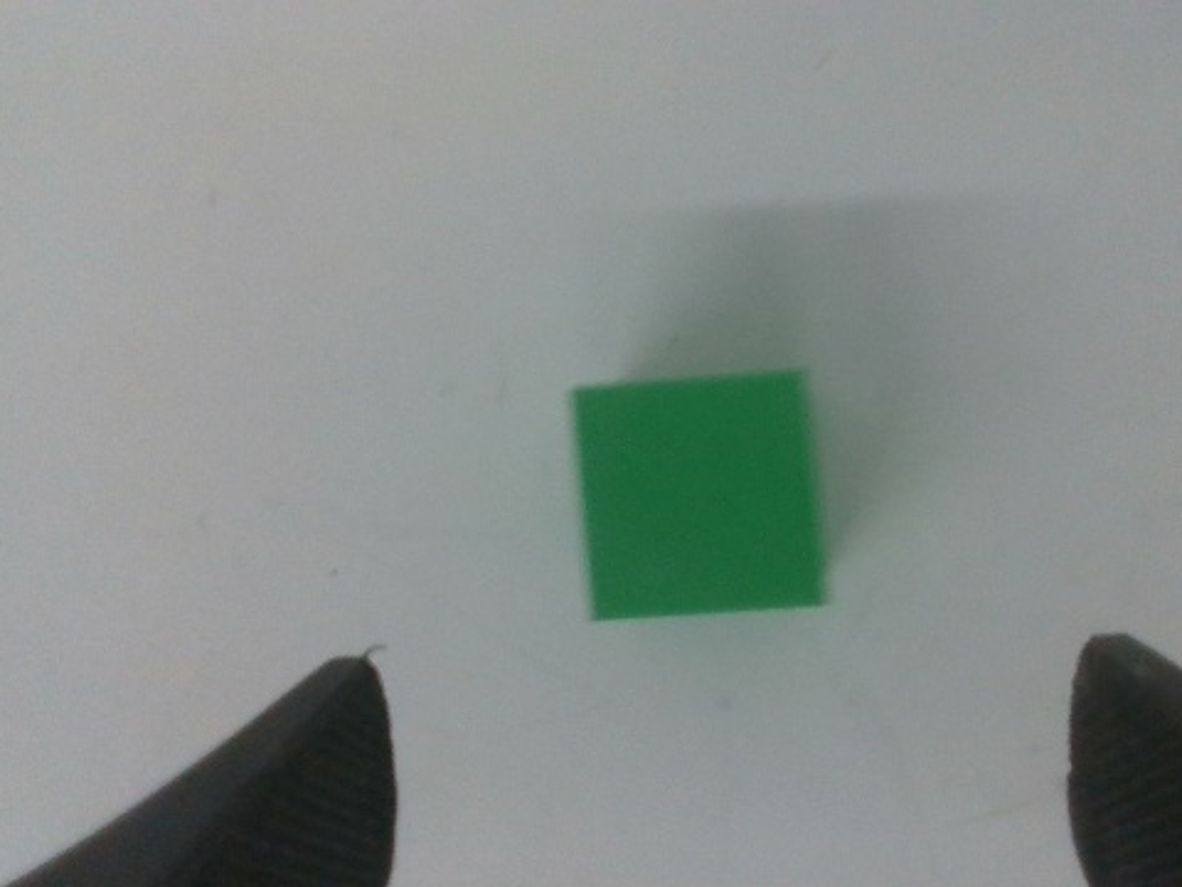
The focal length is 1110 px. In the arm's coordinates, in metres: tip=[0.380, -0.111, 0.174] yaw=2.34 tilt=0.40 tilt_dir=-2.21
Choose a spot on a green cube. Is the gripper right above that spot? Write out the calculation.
Green cube: pixel (700, 489)
Where the gripper would land: (759, 594)
Offset right in the image: about -0.011 m
Offset up in the image: about 0.022 m
Image right, in the arm's axes = (cos(yaw), sin(yaw)) = (cos(2.34), sin(2.34)) = (-0.696, 0.718)
Image up, in the arm's axes = (-sin(yaw), cos(yaw)) = (-0.718, -0.696)
Move = offset right * image right + offset up * image up = -0.011 * (-0.696, 0.718) + 0.022 * (-0.718, -0.696) = (-0.008, -0.023) m
Goal = tip + move = (0.380, -0.111) + (-0.008, -0.023) = (0.372, -0.134) m
Length of the move = sqrt((-0.008)^2 + (-0.023)^2) = 0.024 m
Lined up (within 0.02 m)? 0.024 >= 0.02, so no
